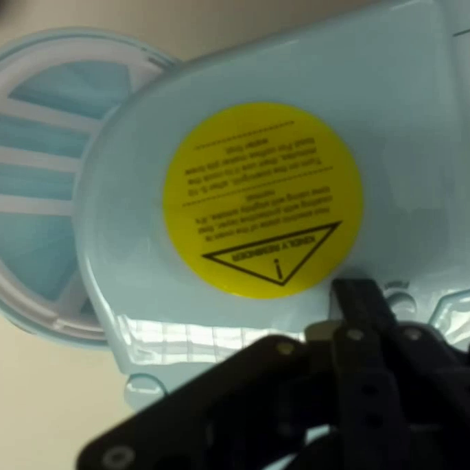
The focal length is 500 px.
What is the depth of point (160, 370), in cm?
18.5
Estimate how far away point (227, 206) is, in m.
0.16
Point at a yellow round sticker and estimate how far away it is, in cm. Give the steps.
Position in the image: (264, 194)
Endpoints: (163, 200), (361, 200)
Apparent size = 361 - 163 = 198 px
Physical size ~ 6.4 cm
Distance = focal length * physical size / apparent size = 500 * 6.4 / 198 = 16.2 cm
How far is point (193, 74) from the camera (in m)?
0.15
